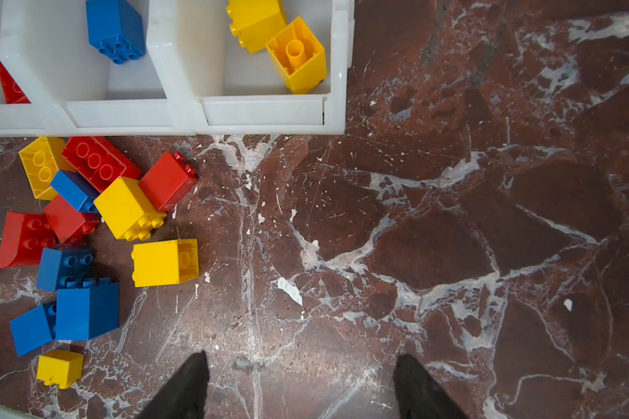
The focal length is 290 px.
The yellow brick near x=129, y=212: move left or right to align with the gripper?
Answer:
right
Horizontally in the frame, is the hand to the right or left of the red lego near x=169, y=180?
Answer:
right
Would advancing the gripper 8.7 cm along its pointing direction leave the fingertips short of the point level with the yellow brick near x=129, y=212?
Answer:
yes
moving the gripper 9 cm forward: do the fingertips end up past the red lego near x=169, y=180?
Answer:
no
